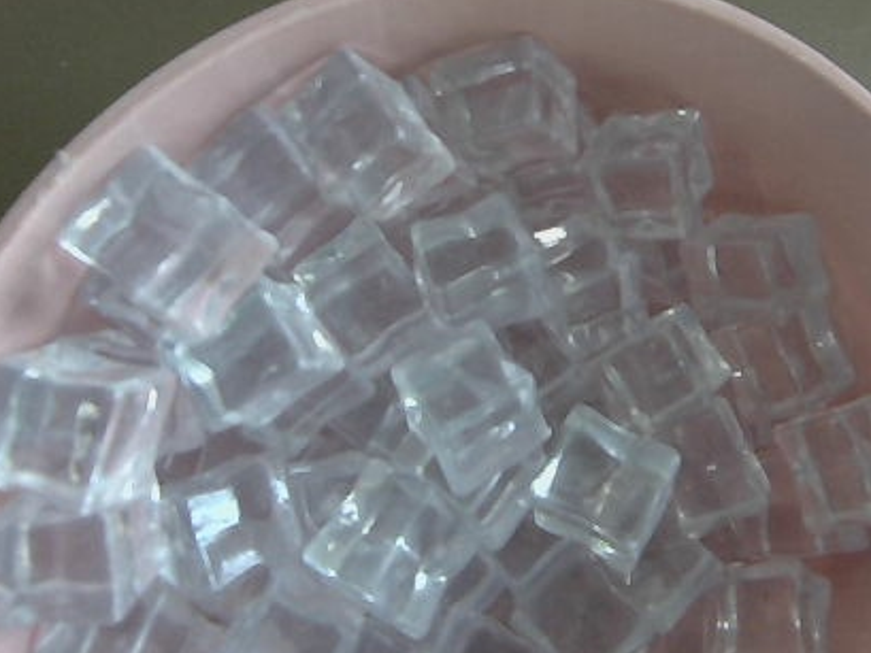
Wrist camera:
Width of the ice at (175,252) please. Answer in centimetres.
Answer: 2.8 centimetres.
